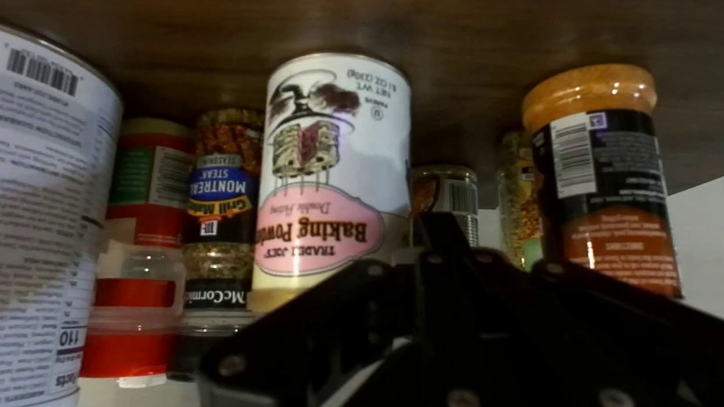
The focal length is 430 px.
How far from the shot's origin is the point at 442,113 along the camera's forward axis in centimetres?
22.1

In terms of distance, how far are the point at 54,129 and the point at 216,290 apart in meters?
0.092

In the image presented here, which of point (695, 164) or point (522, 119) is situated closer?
point (522, 119)

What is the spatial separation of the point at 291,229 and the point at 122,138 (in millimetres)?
125

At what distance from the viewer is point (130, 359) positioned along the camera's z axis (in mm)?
202

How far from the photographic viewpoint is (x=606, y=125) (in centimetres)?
17.4

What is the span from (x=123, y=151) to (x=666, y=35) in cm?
24.3

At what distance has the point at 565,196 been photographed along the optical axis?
7.03 inches

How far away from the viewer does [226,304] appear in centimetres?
19.8

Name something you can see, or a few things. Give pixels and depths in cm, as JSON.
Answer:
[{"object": "darker bottle", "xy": [222, 208], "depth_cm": 20.2}, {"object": "jar", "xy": [460, 193], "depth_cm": 29.6}]

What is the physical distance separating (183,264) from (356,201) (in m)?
0.106

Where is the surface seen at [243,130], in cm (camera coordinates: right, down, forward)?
(-5.9, -3.6, 21.3)

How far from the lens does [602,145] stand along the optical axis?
173mm

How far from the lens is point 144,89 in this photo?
0.198m

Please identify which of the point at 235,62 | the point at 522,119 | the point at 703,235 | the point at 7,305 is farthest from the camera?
the point at 703,235

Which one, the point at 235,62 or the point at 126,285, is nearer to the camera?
the point at 235,62

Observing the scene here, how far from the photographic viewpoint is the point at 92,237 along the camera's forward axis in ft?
0.593

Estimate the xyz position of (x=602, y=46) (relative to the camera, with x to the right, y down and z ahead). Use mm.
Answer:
(93, -60, 165)
